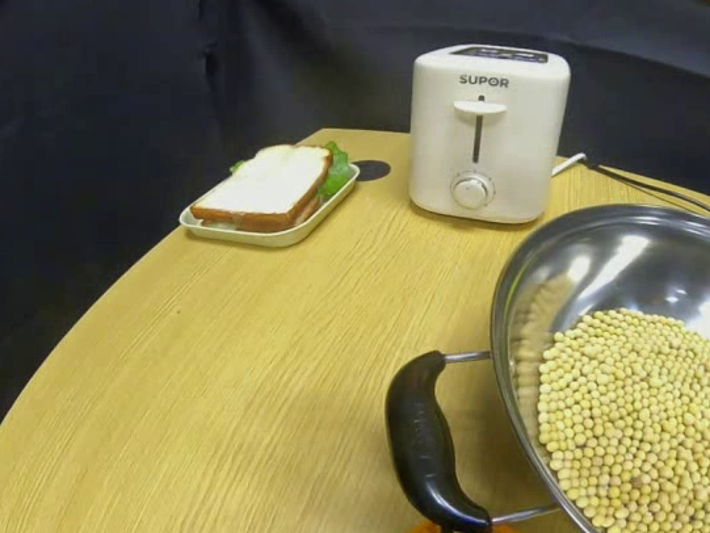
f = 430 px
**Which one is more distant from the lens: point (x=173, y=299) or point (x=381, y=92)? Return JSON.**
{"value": "point (x=381, y=92)"}

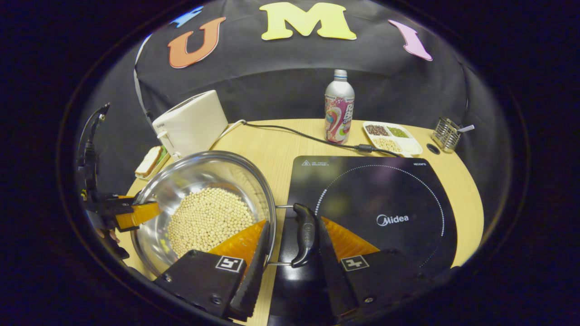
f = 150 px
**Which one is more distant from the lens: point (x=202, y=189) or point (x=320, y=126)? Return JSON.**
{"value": "point (x=320, y=126)"}

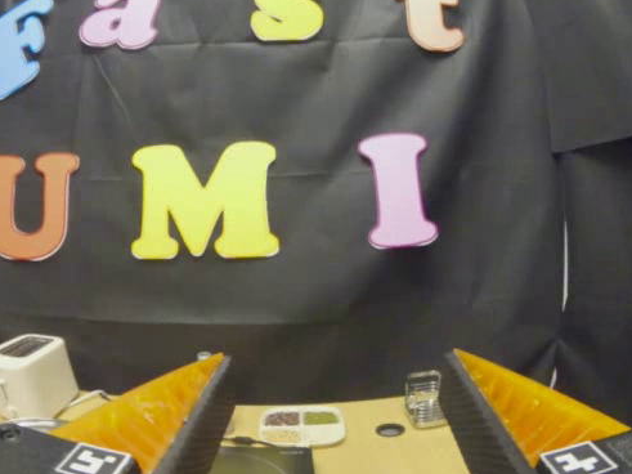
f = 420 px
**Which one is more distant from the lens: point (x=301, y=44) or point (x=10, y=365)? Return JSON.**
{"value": "point (x=301, y=44)"}

